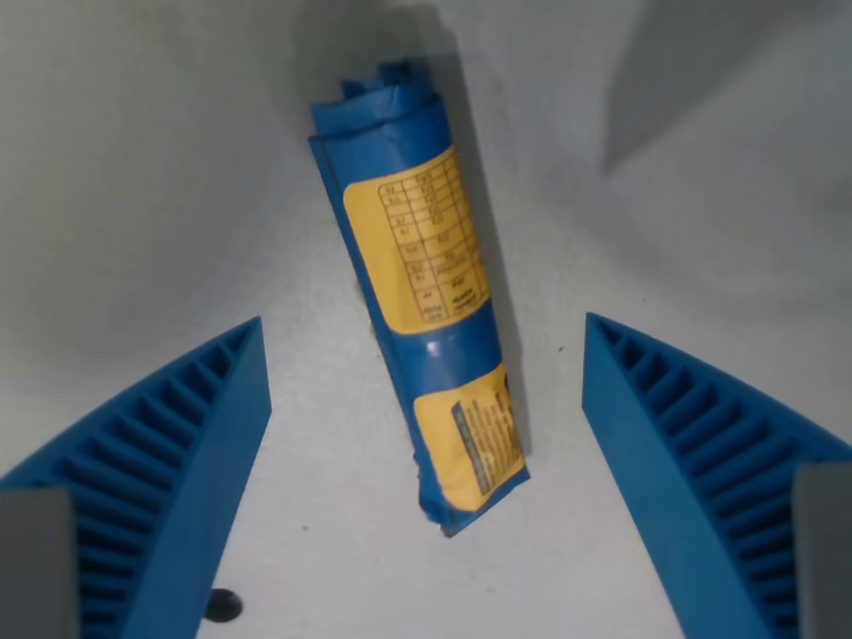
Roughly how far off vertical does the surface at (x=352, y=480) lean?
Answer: approx. 90 degrees
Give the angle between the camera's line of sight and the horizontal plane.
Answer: approx. 65 degrees
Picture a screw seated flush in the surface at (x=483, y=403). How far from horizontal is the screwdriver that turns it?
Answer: approx. 74 degrees
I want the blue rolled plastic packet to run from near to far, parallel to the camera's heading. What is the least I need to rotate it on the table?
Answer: approx. 10 degrees
